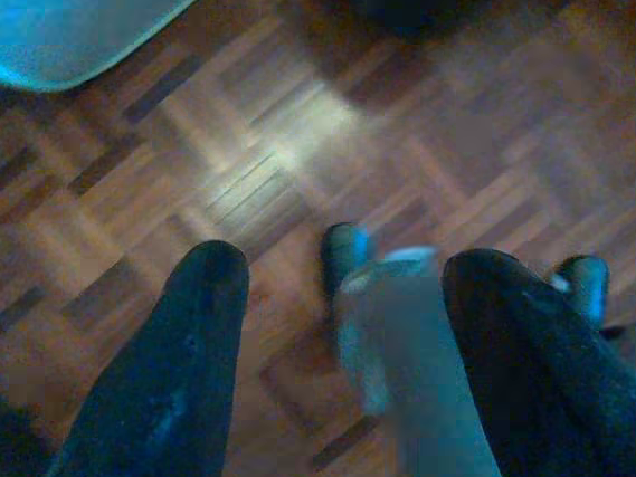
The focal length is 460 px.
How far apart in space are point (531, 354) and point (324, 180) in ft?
1.924

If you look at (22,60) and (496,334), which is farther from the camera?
(22,60)

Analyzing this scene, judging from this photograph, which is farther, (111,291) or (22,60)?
(111,291)

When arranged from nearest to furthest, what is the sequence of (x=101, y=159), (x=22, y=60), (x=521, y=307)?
(x=521, y=307) < (x=22, y=60) < (x=101, y=159)

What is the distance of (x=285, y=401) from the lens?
2.169 ft

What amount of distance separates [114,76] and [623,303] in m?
0.802

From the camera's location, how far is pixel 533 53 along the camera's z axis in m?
0.643

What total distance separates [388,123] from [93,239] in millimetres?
450

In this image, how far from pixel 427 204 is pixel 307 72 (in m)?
0.252

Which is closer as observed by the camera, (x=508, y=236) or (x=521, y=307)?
(x=521, y=307)

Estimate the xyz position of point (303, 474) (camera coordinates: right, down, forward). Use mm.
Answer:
(-22, 347, 666)

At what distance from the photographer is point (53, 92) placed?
2.040 ft

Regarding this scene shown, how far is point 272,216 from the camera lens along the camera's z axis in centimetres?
64.6

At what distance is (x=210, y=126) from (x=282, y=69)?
0.418ft

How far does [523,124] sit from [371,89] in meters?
0.224

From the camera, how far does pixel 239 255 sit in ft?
0.324

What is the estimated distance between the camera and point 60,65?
570 millimetres

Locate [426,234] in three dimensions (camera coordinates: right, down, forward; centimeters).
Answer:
(15.5, -0.7, 65.5)

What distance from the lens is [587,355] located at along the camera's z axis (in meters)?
0.062

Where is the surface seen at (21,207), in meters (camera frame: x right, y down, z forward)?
(-0.422, -0.045, 0.642)

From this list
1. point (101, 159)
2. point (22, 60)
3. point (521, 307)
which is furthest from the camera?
point (101, 159)

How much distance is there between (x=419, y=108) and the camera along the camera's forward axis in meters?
0.642

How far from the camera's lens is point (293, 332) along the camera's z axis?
65.7 centimetres
